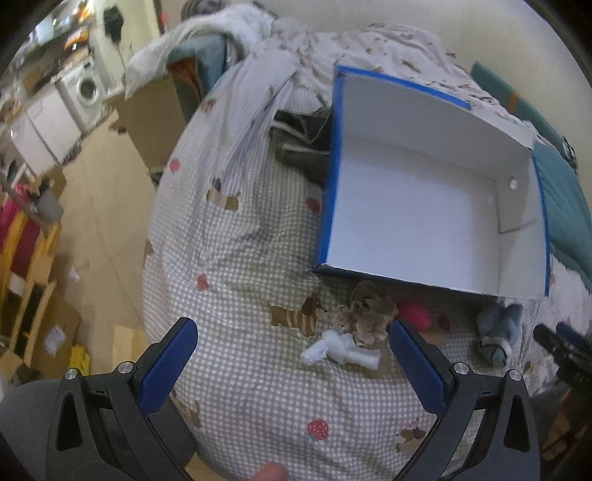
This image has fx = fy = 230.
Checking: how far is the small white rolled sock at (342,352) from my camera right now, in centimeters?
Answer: 21.4 centimeters
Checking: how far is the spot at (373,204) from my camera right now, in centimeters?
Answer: 30.1 centimeters
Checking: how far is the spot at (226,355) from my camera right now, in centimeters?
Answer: 22.2 centimeters
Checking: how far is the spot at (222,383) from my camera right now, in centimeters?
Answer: 19.9 centimeters
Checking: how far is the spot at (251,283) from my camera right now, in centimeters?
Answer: 26.4 centimeters
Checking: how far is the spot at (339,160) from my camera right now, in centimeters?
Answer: 18.8 centimeters
